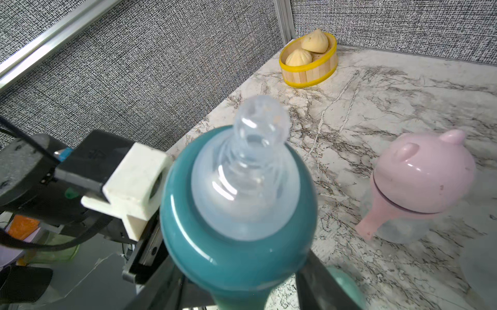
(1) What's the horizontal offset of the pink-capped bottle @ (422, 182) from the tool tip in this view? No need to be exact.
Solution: The lateral move that lines the hand up with the pink-capped bottle @ (422, 182) is 154 millimeters right.
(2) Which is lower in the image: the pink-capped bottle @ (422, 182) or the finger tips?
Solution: The finger tips are lower in the image.
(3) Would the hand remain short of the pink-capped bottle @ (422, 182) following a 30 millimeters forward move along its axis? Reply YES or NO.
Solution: YES
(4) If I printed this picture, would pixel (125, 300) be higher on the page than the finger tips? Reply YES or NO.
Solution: NO.
